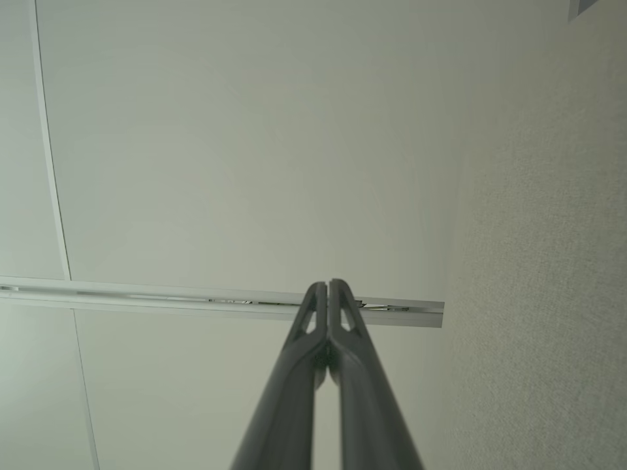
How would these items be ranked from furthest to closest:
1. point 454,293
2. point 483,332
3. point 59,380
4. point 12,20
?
1. point 59,380
2. point 12,20
3. point 454,293
4. point 483,332

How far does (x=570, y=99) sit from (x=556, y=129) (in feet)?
0.072

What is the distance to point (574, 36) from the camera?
20.7 cm

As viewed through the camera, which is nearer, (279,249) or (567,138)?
(567,138)

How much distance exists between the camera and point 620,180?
16.1 cm

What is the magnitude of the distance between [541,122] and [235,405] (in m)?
0.918

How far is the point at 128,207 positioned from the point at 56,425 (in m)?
0.699

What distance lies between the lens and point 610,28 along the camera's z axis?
6.89 inches

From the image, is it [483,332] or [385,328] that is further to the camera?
[385,328]

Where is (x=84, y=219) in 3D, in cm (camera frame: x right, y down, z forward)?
(-55.9, -3.8, 79.4)

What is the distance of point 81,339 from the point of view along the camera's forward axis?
0.865 meters

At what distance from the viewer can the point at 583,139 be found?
190 millimetres

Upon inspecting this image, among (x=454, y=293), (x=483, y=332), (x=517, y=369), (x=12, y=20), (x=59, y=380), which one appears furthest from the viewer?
(x=59, y=380)

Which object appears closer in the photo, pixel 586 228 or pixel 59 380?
pixel 586 228

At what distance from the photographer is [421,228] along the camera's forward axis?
0.747m

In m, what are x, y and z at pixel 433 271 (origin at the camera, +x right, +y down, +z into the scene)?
(0.289, 0.089, 0.765)

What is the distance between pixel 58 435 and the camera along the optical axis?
0.927 metres

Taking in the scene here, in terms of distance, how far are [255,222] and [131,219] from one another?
0.987 ft

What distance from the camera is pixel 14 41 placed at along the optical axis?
27.85 inches

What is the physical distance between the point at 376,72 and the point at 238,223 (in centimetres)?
46.3

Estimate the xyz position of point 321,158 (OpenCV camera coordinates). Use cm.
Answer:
(1.9, -17.6, 73.5)

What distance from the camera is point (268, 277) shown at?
2.632 feet

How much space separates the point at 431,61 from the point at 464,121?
5.79 inches
